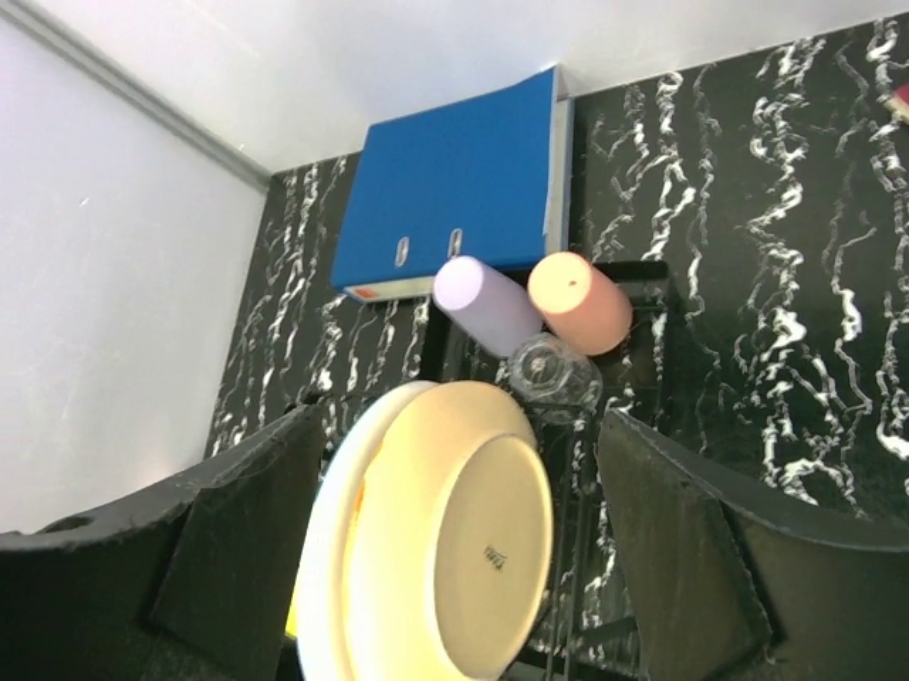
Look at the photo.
the lilac cup at (483, 301) camera depth (cm)	56.9
the salmon-pink cup at (580, 301) span across (cm)	7.5
the salmon-pink cup at (580, 301) or the peach plate in front	peach plate
